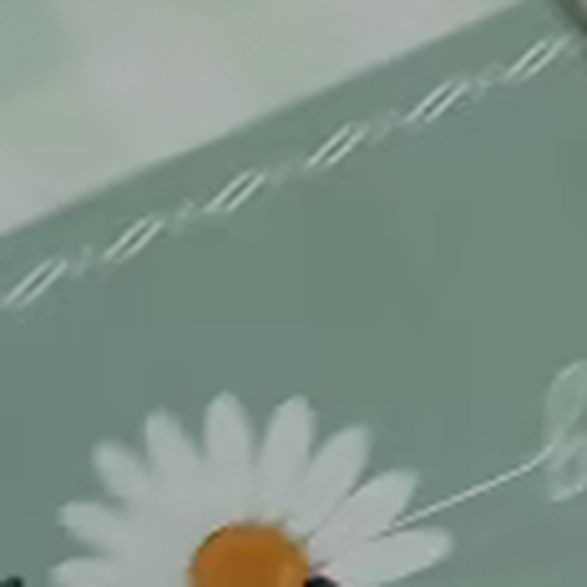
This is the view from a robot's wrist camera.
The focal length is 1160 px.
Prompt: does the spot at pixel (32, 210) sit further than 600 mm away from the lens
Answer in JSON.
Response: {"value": false}

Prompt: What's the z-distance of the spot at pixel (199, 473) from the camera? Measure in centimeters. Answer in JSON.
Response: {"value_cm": 36.5}

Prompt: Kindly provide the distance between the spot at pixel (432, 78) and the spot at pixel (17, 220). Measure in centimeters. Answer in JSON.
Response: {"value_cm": 14.0}

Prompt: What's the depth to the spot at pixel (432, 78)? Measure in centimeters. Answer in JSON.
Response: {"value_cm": 38.1}

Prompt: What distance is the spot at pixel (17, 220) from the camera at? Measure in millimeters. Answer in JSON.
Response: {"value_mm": 372}

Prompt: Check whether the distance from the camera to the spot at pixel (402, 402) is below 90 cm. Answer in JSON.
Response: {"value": true}

